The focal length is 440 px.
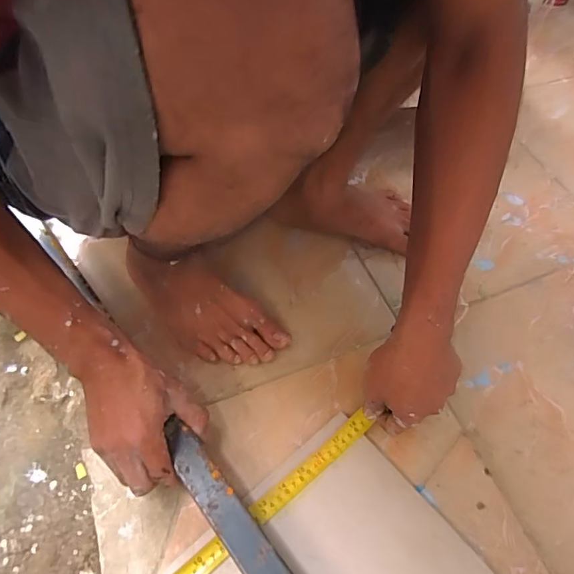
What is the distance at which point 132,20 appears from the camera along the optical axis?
0.19 meters

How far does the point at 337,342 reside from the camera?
0.57 metres

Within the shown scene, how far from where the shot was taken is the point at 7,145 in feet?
1.12

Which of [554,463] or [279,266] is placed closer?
[554,463]

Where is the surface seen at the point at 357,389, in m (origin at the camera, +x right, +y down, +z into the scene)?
(0.085, 0.123, 0.522)

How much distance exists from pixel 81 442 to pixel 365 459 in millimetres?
311

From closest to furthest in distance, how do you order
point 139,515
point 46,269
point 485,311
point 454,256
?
point 454,256
point 46,269
point 139,515
point 485,311

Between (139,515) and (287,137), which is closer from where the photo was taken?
(287,137)

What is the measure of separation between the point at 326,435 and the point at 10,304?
0.33 m

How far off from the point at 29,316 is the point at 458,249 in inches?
14.83

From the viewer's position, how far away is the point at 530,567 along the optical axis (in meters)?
0.42

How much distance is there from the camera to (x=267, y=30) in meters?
0.18

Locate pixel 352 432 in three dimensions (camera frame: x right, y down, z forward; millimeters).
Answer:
(75, 165, 491)

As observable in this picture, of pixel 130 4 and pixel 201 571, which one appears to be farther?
pixel 201 571

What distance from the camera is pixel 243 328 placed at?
535mm

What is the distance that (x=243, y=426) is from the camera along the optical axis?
50.5cm

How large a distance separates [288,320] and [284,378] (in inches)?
3.19

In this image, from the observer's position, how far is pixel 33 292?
0.40 meters

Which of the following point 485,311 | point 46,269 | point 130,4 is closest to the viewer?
point 130,4

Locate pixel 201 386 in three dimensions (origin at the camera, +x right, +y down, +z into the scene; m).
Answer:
(-0.099, 0.117, 0.527)

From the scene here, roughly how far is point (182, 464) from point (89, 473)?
0.12 metres

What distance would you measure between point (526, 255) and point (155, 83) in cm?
62.5

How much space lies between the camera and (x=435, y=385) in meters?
0.42
